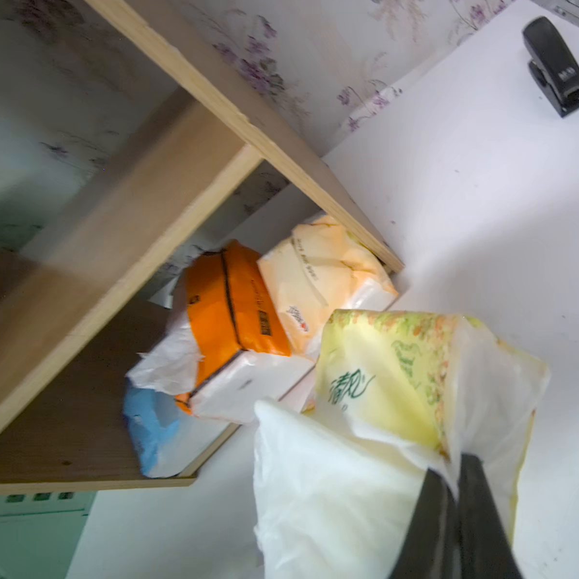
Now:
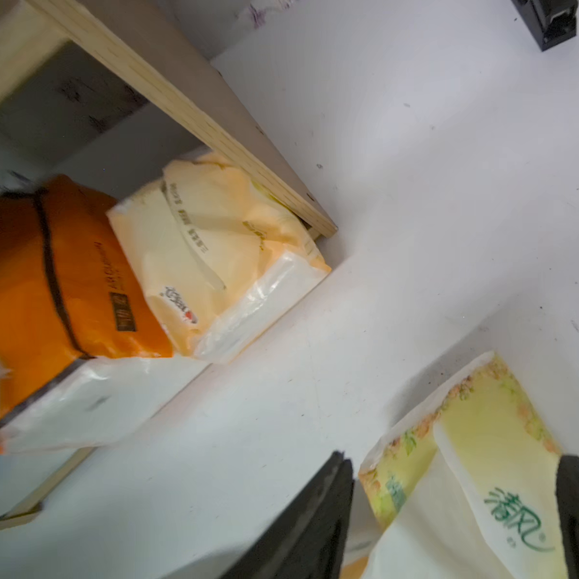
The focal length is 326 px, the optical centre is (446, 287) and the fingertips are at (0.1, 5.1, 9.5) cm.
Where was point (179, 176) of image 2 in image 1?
[301, 234]
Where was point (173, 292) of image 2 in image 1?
[294, 310]
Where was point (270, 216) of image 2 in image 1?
[357, 256]
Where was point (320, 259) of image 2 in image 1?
[391, 286]
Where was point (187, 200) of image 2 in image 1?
[306, 248]
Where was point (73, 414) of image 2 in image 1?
[232, 390]
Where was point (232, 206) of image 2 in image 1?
[334, 251]
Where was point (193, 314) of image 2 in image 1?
[306, 324]
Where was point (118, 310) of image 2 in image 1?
[262, 321]
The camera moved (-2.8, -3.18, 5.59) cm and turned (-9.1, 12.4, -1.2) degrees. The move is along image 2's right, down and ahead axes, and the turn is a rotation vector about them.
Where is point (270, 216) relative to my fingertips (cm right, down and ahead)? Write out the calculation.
Match in image 1: (357, 256)
Lens distortion: small, but non-square pixels can throw off triangulation
Depth by eye ≈ 20.5 cm
Right of the camera ≈ -11.1 cm
Down from the camera ≈ -4.2 cm
From the fingertips = (right, down, depth) - fingertips = (-11.1, -4.2, 20.5) - (0.1, 5.1, 9.5) = (-11.2, -9.3, 11.0) cm
Would closing now pinch that exact spot? no
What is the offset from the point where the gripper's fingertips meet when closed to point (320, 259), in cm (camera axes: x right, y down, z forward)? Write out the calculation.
Match in image 1: (391, 286)
Lens distortion: small, but non-square pixels can throw off triangulation
Depth by eye ≈ 22.5 cm
Right of the camera ≈ -8.6 cm
Down from the camera ≈ -1.8 cm
From the fingertips = (right, down, depth) - fingertips = (-8.6, -1.8, 22.5) - (0.1, 5.1, 9.5) = (-8.7, -6.9, 13.0) cm
Would closing now pinch that exact spot? no
